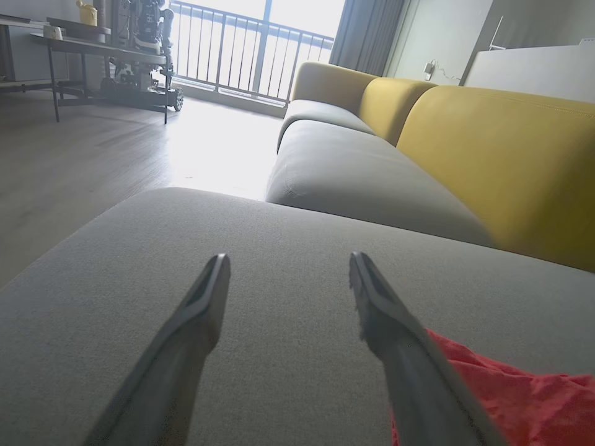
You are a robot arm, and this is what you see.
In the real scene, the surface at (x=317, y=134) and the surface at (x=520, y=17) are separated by 1.4m, point to point.
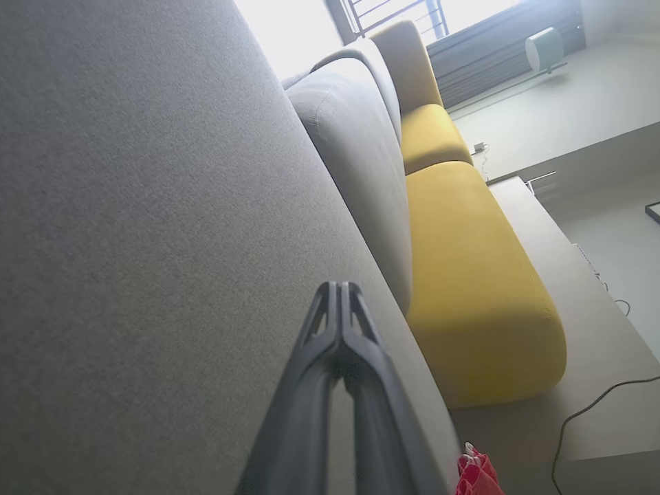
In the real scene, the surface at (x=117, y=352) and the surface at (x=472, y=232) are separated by 1.1m, point to point.
